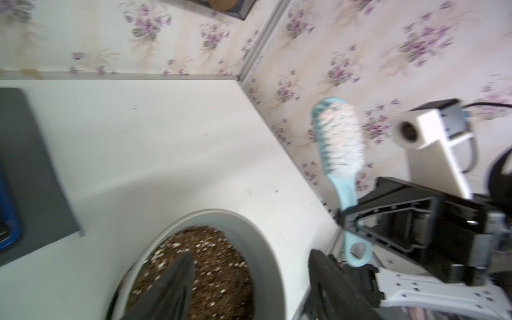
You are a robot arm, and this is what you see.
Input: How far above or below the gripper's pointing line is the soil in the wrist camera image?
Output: 19.7 cm down
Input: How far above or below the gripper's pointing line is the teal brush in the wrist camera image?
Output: 3.0 cm up
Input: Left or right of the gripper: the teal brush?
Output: right
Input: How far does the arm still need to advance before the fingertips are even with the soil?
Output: 10.4 cm
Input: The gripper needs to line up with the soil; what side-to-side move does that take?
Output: 4.6 cm left
